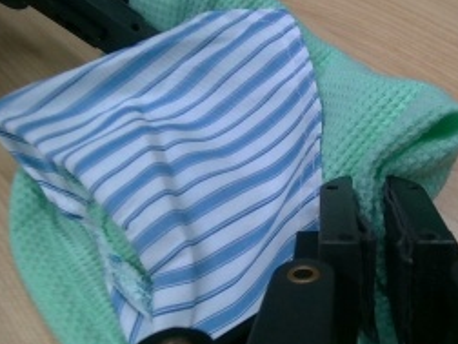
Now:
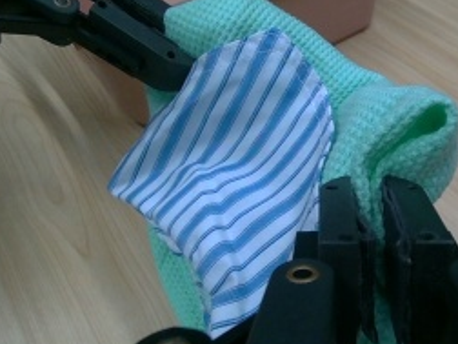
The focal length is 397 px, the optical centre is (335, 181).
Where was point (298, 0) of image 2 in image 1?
out of view
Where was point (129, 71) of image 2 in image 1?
moved
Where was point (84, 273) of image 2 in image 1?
out of view
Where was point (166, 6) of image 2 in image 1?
moved
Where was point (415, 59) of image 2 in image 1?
out of view
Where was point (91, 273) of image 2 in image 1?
out of view
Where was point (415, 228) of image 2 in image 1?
on the gripper
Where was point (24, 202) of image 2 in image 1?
out of view
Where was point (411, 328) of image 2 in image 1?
on the gripper
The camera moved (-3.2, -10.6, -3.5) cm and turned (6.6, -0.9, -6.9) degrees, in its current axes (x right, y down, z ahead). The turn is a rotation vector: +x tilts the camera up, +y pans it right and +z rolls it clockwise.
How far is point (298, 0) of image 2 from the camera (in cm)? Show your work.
Match in image 1: out of view, so can't triangulate
Estimated depth ≈ 29.8 cm
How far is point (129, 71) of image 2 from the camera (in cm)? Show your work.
Match in image 1: it moved, so can't triangulate
Estimated depth ≈ 15.4 cm
